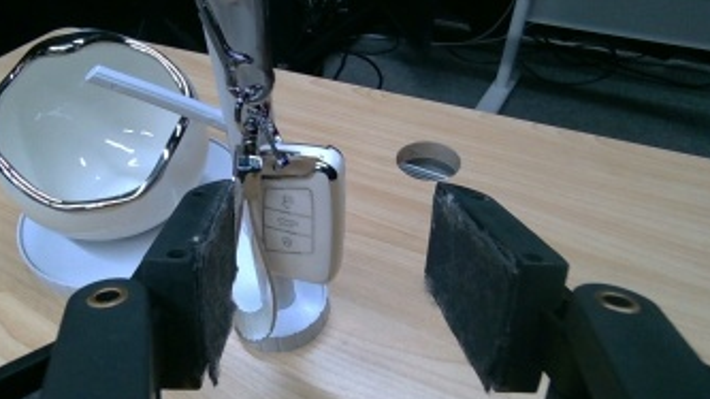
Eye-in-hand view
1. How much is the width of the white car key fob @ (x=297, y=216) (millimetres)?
Around 35 mm, I'd say.
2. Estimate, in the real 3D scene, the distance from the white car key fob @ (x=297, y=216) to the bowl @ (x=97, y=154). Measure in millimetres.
Somewhere around 216 mm.
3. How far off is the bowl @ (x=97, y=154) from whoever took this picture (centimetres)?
Roughly 33.6 cm.
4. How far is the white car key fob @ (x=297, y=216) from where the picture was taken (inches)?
Somewhere near 7.2 in.
